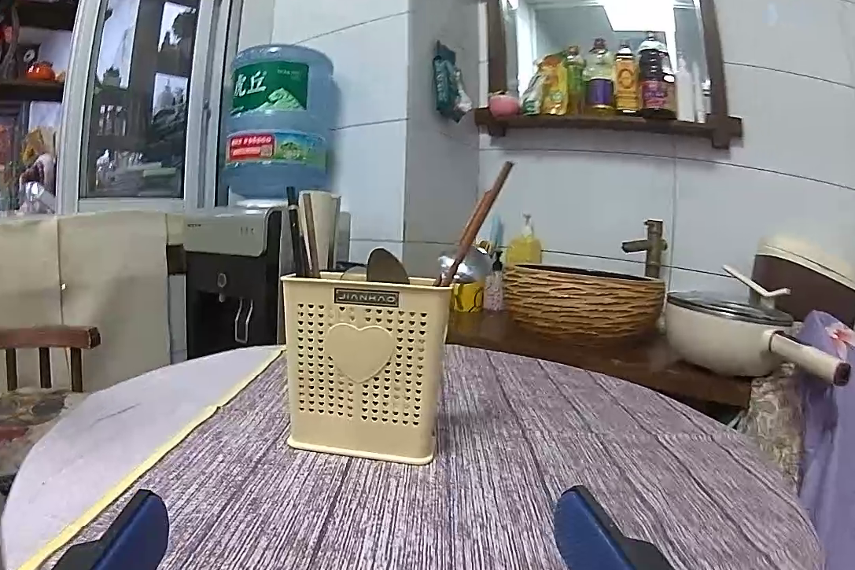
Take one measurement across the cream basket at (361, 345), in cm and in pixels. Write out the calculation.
Physical size: about 13.1 cm
Edges: (286, 362), (440, 372)
Apparent size = sqrt((440 - 286)^2 + (372 - 362)^2) = 154 px
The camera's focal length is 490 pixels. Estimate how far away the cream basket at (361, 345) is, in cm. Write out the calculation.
Distance = focal length * physical size / apparent size = 490 * 13.1 / 154 = 41.7 cm
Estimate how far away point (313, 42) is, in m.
1.15
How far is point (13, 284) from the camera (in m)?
0.84
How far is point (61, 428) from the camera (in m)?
0.43
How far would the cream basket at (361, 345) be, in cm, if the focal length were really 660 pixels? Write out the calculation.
Distance = focal length * physical size / apparent size = 660 * 13.1 / 154 = 56.1 cm
